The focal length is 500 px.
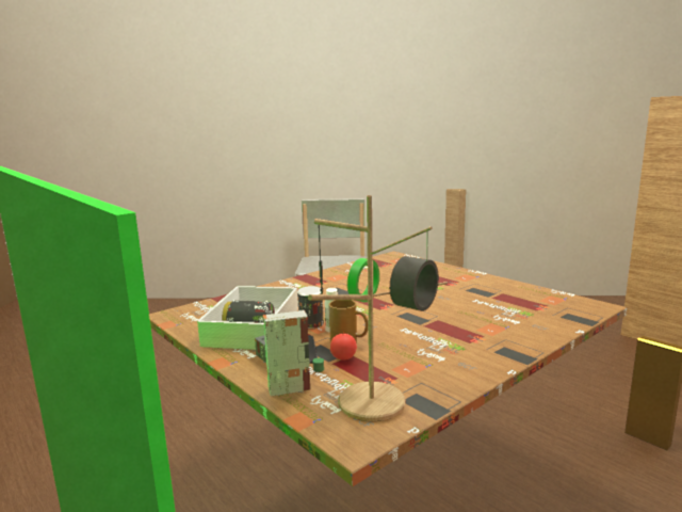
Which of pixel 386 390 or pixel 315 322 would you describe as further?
pixel 315 322

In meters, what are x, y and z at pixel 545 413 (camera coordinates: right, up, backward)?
(0.956, -0.737, -2.359)

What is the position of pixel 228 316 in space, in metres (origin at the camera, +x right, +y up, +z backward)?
(-0.317, -0.170, -1.422)

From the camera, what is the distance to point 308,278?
76.77 inches

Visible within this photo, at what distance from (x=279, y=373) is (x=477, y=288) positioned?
36.64 inches

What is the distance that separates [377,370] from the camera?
1221mm

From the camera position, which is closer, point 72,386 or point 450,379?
point 72,386

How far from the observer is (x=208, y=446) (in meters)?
2.183

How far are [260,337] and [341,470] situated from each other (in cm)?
49.4

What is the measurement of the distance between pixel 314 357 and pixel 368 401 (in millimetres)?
254

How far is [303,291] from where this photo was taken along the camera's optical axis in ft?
4.808

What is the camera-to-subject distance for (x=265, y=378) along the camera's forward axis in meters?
1.200

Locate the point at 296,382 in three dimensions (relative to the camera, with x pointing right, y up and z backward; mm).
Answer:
(-99, -283, -1127)

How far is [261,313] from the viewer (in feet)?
4.621

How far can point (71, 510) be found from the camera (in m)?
1.338

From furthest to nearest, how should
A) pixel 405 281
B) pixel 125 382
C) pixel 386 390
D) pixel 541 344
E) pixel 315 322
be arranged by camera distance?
pixel 315 322
pixel 541 344
pixel 386 390
pixel 405 281
pixel 125 382

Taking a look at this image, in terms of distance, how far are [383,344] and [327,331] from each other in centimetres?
17.8

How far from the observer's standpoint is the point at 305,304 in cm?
145.3

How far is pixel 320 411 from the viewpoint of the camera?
105.7 cm

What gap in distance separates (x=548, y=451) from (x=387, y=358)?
1.228 metres

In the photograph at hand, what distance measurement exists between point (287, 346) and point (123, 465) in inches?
16.85

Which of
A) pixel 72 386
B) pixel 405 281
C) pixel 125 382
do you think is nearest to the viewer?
pixel 125 382

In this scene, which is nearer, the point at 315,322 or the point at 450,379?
the point at 450,379
